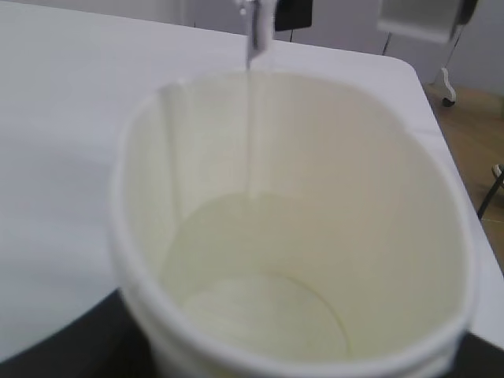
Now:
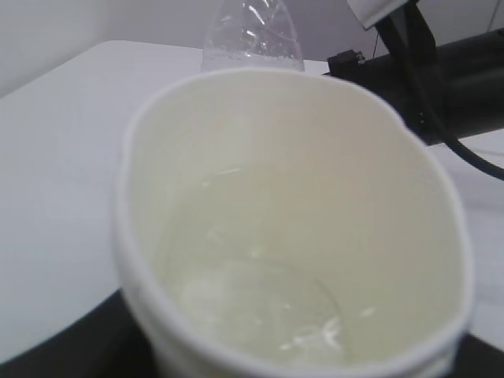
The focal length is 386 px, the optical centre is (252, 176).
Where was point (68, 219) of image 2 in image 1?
out of view
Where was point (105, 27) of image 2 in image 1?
out of view
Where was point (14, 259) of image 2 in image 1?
out of view
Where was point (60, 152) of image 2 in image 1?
out of view
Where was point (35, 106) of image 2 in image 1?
out of view
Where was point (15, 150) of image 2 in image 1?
out of view
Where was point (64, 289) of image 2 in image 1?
out of view
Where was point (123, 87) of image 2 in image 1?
out of view
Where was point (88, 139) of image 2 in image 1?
out of view
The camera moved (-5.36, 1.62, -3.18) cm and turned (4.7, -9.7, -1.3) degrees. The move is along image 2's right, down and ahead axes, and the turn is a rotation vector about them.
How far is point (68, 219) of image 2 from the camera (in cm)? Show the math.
In image 1: out of view, so can't triangulate
Depth by eye ≈ 27.7 cm
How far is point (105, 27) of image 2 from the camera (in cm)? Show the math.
In image 1: out of view, so can't triangulate
Depth by eye ≈ 55.4 cm
